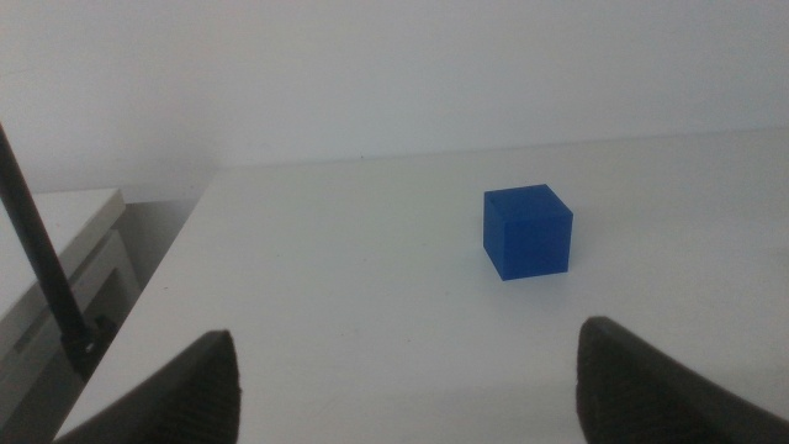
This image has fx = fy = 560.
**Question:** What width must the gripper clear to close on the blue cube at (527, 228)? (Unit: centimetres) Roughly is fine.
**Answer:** 7 cm

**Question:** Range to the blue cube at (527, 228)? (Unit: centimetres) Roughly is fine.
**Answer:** 39 cm

